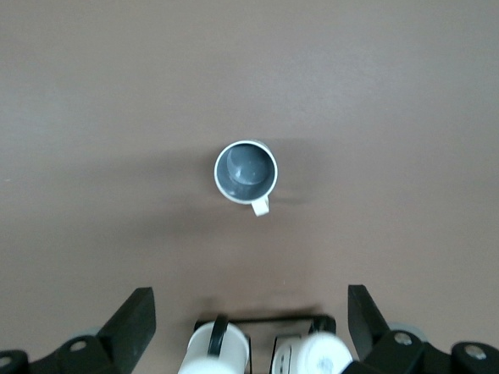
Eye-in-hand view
the cup near (246, 166) approach-axis distance ahead of gripper - 36.1 cm.
Image vertical correction to aim the gripper at the cup near (246, 166) - Up.
